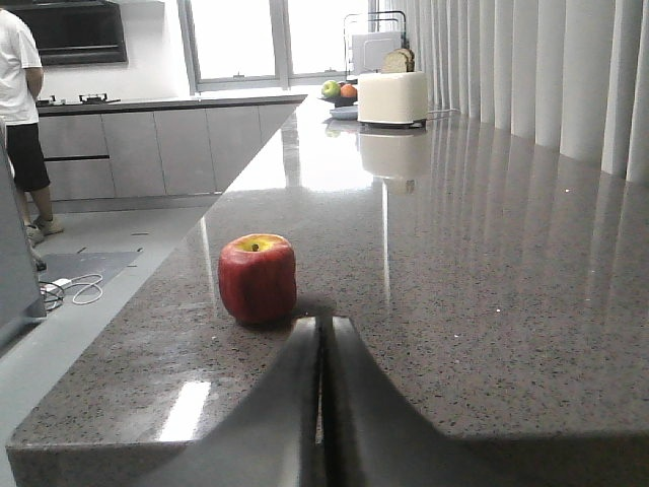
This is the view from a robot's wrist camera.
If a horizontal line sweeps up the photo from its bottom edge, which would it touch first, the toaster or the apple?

The apple.

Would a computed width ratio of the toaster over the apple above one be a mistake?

No.

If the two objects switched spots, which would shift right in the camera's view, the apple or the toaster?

The apple.

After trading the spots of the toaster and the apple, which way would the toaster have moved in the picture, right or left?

Left.

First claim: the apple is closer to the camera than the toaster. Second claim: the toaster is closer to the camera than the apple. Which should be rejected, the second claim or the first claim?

The second claim.

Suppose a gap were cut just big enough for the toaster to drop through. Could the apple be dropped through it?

Yes.

